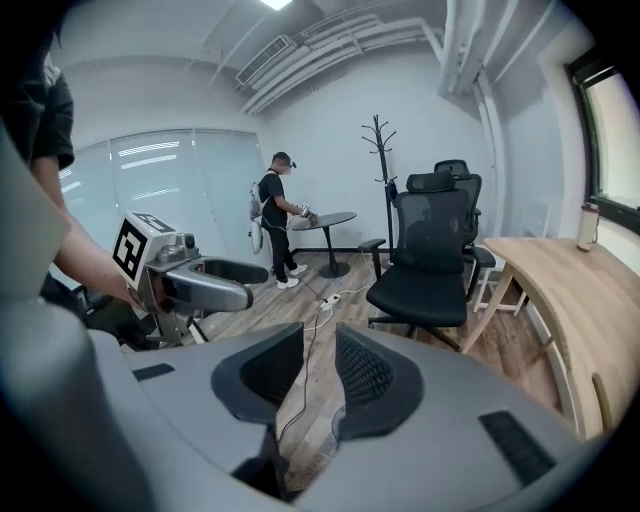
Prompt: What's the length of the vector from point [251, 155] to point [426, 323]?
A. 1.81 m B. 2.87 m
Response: B.

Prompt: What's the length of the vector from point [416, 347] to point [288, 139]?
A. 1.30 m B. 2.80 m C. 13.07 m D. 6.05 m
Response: B.

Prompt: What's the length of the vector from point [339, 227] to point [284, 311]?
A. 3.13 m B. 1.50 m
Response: B.

